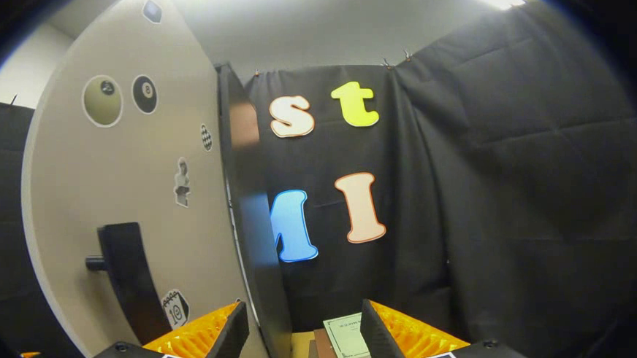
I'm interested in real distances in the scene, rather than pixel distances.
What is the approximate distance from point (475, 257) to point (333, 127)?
0.77 meters

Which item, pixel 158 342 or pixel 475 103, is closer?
pixel 158 342

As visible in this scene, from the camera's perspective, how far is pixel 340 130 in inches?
36.93

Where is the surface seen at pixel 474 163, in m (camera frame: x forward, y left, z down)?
(0.654, -0.521, -0.077)

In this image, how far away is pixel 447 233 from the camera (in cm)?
72.8

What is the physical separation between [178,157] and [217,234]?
0.435ft

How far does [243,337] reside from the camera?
4.27 inches

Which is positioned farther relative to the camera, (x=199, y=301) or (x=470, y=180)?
(x=470, y=180)

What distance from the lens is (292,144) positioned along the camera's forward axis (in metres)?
0.90

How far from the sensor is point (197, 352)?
0.205 ft

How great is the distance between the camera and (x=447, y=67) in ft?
2.35

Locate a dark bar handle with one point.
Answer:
(130, 280)

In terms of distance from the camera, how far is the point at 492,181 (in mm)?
588

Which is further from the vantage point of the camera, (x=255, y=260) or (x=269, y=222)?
(x=269, y=222)

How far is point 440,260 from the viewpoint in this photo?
2.418ft

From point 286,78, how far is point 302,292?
103.9 centimetres

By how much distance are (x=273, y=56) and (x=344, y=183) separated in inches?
32.51

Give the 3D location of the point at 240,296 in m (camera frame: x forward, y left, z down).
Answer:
(0.299, 0.119, 0.202)
